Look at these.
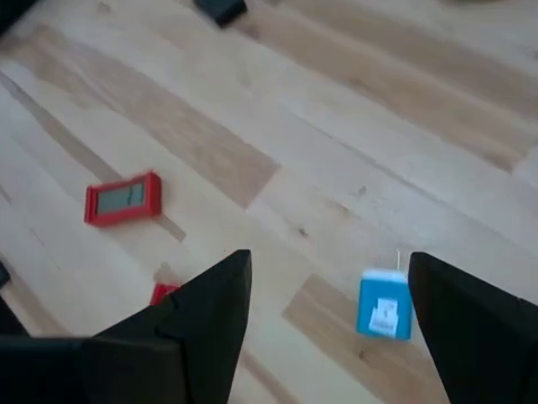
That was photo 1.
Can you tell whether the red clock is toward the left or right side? Left.
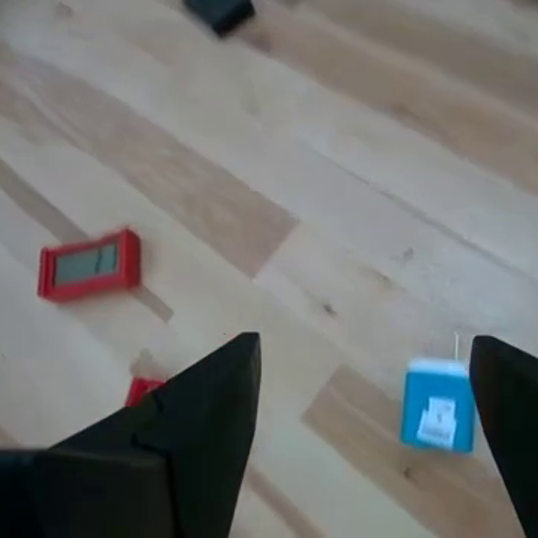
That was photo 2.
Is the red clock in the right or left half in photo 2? Left.
